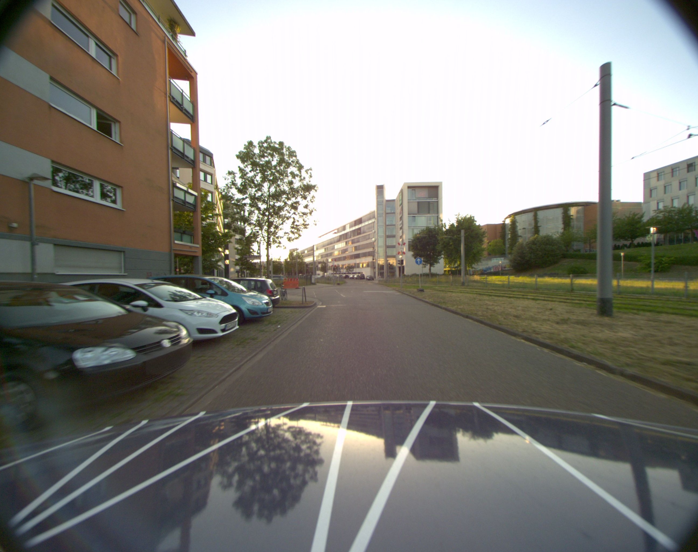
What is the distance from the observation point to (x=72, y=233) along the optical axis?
8.75m

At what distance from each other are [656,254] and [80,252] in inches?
2719

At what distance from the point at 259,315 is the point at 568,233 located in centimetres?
9170

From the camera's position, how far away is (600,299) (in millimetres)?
7449

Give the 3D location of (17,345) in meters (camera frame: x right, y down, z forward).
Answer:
(-3.55, 0.71, 2.61)

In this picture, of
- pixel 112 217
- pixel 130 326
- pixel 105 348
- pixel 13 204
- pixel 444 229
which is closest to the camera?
pixel 105 348

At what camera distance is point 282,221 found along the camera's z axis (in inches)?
486

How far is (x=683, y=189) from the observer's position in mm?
58118

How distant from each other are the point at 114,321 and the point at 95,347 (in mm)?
1215

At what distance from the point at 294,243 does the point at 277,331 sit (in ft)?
30.0

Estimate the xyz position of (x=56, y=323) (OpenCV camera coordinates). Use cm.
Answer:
(-432, 65, 361)

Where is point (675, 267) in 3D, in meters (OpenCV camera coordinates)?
(51.87, -1.80, 39.06)

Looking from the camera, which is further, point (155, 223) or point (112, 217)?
point (155, 223)

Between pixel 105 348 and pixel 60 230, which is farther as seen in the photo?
pixel 60 230

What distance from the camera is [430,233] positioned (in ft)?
158

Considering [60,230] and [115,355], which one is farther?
[60,230]

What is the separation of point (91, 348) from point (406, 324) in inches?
287

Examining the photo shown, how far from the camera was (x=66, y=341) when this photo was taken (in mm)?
2875

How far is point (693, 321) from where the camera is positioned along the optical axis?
22.3ft

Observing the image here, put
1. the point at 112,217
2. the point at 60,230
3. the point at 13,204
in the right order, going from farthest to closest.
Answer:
the point at 112,217, the point at 60,230, the point at 13,204

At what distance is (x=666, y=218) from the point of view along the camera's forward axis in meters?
50.8

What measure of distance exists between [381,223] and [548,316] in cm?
6777

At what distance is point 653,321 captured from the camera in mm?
7080
